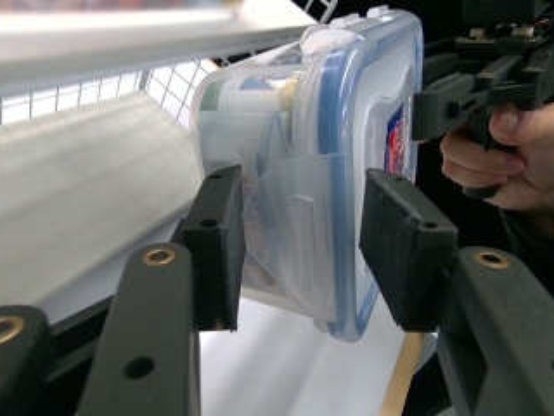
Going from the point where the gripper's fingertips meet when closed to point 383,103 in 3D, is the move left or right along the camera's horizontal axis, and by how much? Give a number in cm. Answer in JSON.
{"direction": "right", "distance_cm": 3.0}

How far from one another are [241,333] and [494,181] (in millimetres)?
232

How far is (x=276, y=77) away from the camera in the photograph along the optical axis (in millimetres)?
121

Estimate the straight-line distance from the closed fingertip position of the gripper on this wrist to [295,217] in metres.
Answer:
0.013

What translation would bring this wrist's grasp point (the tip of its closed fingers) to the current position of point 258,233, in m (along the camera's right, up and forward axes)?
(-0.017, -0.007, 0.029)

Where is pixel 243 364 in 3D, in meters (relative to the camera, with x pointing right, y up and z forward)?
(-0.028, -0.130, 0.311)

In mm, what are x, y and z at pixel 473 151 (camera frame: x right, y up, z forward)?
(130, 37, 246)

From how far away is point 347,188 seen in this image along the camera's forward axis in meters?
0.112

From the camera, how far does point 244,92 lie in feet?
0.403

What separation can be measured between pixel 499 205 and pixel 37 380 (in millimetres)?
291

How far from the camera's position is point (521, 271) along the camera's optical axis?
71 mm

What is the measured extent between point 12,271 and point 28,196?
6.7 cm

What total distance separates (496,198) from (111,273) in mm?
299

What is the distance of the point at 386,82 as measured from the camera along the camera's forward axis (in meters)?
0.142

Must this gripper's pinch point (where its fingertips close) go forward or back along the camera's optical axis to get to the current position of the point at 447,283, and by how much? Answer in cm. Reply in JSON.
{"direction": "back", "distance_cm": 3.5}

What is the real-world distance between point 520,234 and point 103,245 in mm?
335

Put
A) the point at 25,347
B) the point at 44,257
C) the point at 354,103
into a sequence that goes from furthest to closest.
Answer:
the point at 44,257 → the point at 354,103 → the point at 25,347

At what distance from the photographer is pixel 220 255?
0.270 feet

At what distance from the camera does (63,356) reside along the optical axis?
0.066 meters

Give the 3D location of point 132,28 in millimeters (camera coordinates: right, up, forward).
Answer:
(-64, 79, 165)

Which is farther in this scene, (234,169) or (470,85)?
(470,85)

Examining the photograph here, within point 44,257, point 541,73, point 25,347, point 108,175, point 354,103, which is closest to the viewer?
point 25,347

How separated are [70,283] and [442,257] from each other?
27.3 centimetres

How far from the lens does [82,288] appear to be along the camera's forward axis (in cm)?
28.6

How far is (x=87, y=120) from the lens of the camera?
1.232 feet

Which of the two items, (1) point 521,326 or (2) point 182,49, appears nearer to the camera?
(1) point 521,326
